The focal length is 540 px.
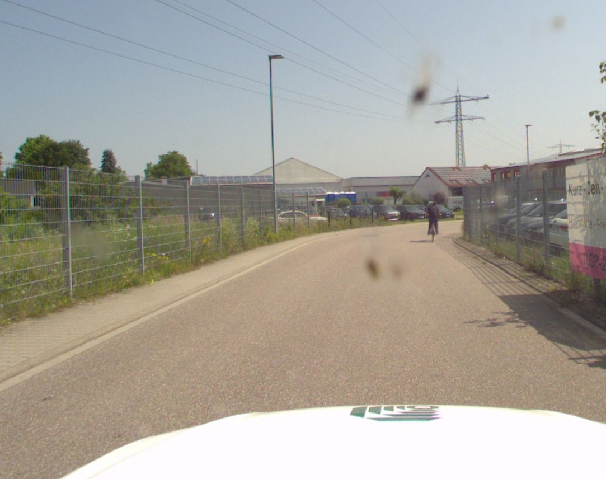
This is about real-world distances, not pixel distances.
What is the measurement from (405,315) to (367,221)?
27.4 m

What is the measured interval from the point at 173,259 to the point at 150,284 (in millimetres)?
2271

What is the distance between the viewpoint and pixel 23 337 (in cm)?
682

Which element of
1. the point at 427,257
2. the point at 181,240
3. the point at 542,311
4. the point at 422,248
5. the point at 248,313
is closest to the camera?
the point at 542,311

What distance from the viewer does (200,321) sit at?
7.45 metres

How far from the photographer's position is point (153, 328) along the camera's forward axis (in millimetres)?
7177

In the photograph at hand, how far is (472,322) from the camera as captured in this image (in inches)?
263

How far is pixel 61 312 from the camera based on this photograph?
27.0 ft

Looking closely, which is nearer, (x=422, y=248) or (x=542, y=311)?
(x=542, y=311)

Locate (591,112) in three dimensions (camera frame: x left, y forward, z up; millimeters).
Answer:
(-3748, 6474, 1626)

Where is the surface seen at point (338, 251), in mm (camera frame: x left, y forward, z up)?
(-1233, 17449, -359)

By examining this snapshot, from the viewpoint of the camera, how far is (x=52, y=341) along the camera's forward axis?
6.58 metres

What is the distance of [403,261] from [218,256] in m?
5.20

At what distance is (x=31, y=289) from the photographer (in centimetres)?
878

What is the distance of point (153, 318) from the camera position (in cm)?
773

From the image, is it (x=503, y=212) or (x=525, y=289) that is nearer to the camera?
(x=525, y=289)

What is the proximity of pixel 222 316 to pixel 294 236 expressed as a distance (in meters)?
17.2

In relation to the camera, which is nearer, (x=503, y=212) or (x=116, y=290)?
(x=116, y=290)

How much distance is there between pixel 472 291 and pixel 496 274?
2.33 meters

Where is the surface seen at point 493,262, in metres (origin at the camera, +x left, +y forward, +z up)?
(-4.75, 12.92, -0.57)

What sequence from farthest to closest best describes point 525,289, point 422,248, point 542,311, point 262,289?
point 422,248 > point 262,289 > point 525,289 > point 542,311

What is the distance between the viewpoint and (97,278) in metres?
9.84

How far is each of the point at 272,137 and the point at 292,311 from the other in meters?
15.9
